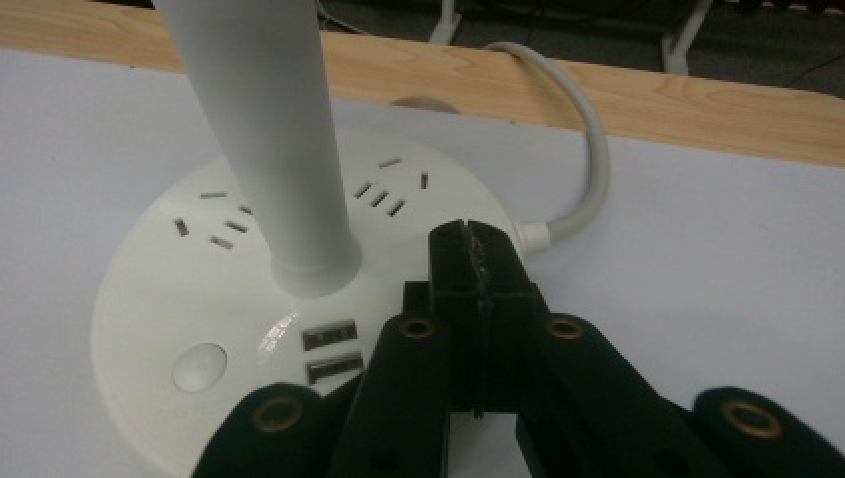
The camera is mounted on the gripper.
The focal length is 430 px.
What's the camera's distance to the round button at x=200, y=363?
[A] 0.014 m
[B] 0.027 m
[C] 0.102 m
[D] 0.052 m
C
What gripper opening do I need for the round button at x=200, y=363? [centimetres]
1.2 cm.
